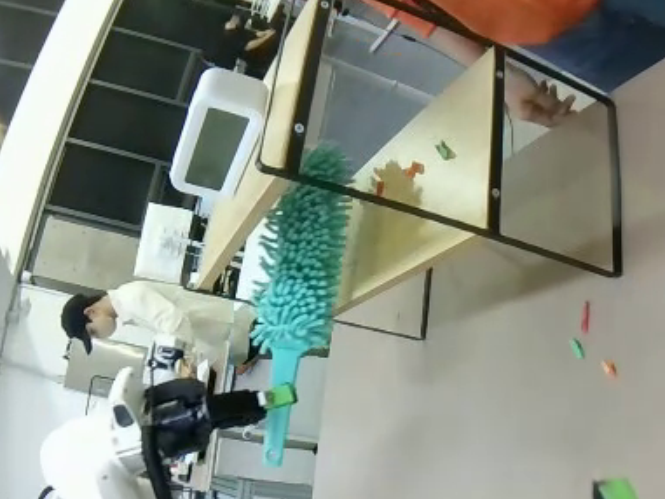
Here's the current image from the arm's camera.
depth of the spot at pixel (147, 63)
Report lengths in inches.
Maybe 231 in.
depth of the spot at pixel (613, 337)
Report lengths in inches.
Maybe 22 in.
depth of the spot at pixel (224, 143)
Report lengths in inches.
Maybe 24 in.
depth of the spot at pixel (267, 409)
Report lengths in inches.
Maybe 29 in.
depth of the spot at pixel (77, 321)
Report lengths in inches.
Maybe 105 in.
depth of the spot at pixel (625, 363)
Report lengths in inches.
Maybe 21 in.
